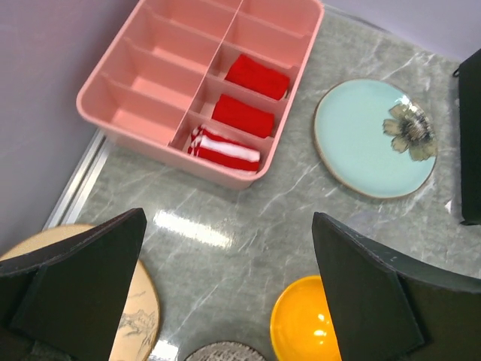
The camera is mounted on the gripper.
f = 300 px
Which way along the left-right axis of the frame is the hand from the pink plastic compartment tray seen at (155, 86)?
Right
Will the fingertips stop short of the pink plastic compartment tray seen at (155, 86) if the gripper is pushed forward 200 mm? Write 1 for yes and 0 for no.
1
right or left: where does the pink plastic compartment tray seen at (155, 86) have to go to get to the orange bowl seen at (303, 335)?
Right
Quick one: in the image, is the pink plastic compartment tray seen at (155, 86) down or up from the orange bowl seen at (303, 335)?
Up
